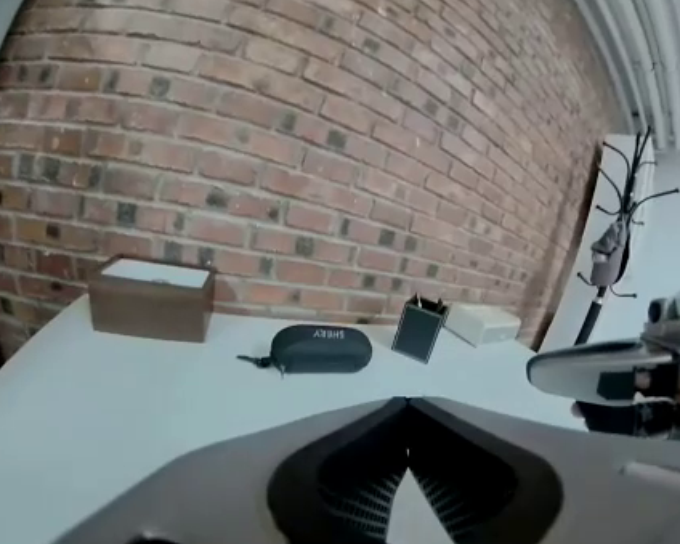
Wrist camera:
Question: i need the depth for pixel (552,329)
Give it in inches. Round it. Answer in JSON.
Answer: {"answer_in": 38}

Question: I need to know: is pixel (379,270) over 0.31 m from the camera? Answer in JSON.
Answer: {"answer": true}

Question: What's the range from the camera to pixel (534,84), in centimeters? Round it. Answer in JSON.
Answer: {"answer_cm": 58}

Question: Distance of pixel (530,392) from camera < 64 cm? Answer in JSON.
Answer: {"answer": true}

